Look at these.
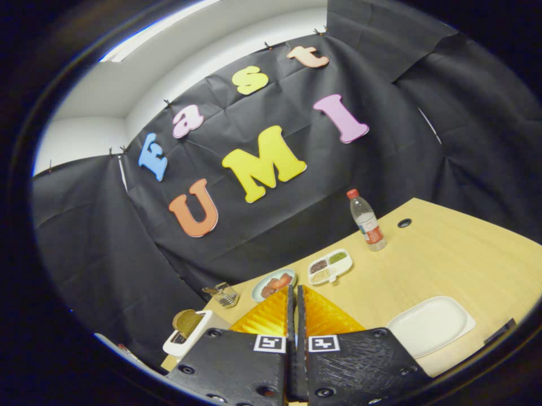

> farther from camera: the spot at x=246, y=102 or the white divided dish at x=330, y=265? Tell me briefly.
Farther: the spot at x=246, y=102
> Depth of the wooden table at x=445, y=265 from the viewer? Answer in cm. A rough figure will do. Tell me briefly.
Roughly 24 cm from the viewpoint.
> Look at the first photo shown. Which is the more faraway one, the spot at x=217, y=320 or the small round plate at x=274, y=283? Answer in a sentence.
The small round plate at x=274, y=283 is more distant.
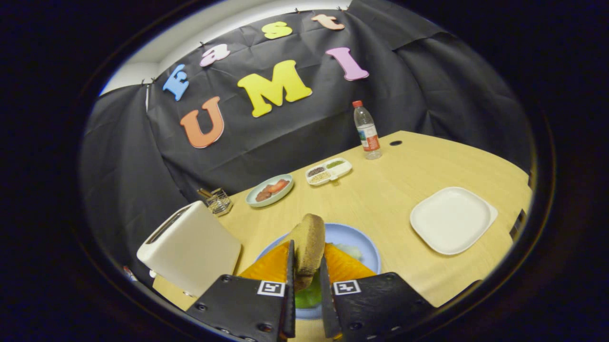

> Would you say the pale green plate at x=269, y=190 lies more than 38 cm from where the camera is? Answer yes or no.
Yes
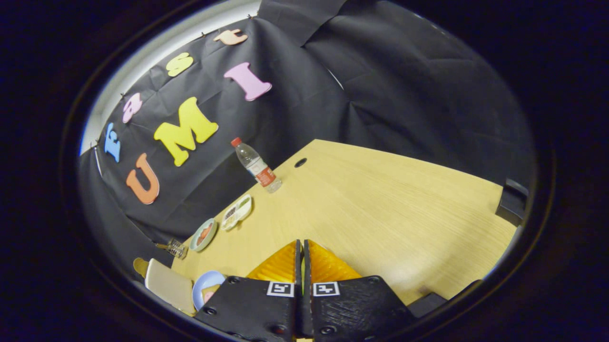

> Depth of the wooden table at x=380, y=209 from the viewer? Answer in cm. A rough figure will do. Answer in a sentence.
It's 23 cm away.
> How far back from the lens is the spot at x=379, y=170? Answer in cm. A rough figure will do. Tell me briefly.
Looks like 32 cm.
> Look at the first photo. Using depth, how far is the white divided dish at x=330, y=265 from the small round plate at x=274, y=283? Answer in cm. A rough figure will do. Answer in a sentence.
They're about 25 cm apart.
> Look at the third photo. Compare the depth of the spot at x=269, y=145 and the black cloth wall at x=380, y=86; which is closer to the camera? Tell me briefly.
The black cloth wall at x=380, y=86, I think.
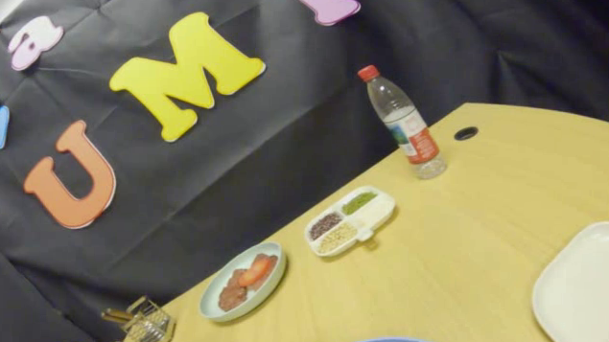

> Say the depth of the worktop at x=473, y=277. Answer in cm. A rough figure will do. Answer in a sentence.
That's 27 cm.
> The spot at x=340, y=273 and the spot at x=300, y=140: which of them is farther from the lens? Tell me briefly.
Farther: the spot at x=300, y=140
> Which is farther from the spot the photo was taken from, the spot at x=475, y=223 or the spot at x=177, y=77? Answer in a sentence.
The spot at x=177, y=77 is the more distant one.
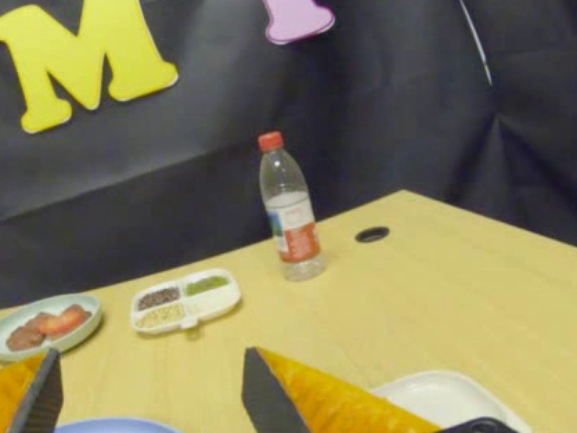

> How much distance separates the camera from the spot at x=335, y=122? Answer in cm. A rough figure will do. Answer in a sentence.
It's 101 cm away.
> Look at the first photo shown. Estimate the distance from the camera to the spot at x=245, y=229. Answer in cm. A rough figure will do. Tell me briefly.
About 96 cm from the camera.
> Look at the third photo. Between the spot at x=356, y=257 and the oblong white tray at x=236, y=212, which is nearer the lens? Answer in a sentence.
The spot at x=356, y=257 is nearer the lens.
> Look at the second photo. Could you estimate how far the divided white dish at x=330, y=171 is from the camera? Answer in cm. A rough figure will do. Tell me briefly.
55 cm or so.
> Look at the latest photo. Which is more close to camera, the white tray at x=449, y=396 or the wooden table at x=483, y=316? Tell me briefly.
The white tray, by the look of it.
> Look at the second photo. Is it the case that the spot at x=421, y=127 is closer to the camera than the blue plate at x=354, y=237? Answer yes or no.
No
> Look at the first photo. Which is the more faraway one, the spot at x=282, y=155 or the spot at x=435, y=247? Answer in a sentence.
I think the spot at x=282, y=155.
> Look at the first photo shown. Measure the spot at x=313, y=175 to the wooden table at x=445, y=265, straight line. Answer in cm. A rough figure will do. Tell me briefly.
~73 cm
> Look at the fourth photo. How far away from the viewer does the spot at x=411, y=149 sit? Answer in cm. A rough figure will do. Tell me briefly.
Looks like 50 cm.
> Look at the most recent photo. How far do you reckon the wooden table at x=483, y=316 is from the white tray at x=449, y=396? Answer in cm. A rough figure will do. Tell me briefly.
About 14 cm apart.
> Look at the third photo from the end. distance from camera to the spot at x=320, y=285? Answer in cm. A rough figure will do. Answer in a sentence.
It's roughly 6 cm from the lens.
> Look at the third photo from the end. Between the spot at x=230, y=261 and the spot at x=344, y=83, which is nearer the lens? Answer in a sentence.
The spot at x=230, y=261 is nearer the lens.
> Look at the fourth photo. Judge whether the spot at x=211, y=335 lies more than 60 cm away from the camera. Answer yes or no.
No
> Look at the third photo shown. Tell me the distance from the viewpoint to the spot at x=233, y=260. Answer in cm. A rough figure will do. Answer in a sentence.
The camera is 30 cm from the spot at x=233, y=260.
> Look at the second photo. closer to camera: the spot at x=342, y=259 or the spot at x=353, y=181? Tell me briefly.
Going with the spot at x=342, y=259.
